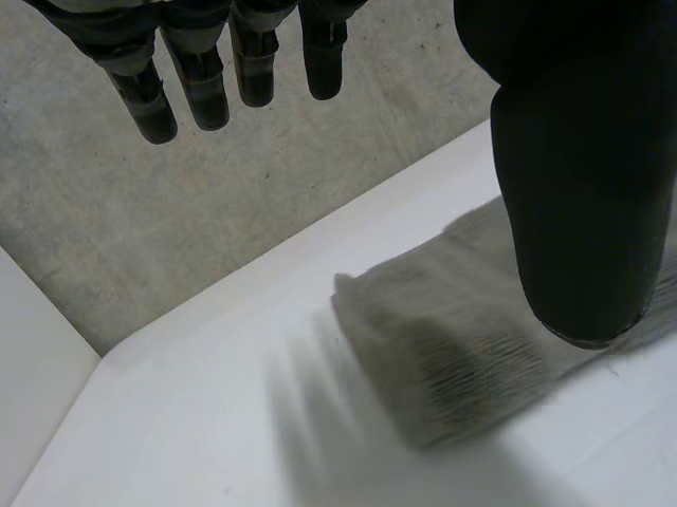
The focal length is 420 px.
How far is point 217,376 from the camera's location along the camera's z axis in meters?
0.36

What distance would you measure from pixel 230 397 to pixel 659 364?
0.27 m

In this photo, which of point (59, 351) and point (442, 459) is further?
point (59, 351)

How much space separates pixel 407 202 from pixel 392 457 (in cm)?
36.6

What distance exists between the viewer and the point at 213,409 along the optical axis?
1.038 feet

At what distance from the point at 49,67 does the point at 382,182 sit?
0.48 m

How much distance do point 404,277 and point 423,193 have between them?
0.20 m

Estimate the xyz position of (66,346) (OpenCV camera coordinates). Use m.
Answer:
(-0.369, 0.122, 0.556)

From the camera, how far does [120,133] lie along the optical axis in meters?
0.57

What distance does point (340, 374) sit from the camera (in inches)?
10.68

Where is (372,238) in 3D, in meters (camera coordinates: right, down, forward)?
(0.037, -0.021, 0.467)

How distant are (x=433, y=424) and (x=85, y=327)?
596 millimetres

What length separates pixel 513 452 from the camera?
0.16 metres

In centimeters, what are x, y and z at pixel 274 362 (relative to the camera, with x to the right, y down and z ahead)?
(-5.2, 8.5, 33.2)

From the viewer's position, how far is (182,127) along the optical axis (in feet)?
1.91

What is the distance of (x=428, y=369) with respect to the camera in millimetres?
231

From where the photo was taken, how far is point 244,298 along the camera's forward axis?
514 mm

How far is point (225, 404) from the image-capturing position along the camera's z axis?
313mm

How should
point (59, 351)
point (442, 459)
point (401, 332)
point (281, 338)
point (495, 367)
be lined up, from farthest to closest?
point (59, 351) > point (281, 338) > point (401, 332) > point (495, 367) > point (442, 459)

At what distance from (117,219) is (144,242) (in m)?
0.05

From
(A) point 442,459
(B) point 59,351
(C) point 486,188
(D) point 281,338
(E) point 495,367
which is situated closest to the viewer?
(A) point 442,459

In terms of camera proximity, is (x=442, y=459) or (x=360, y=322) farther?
(x=360, y=322)

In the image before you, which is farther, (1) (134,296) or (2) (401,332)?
(1) (134,296)
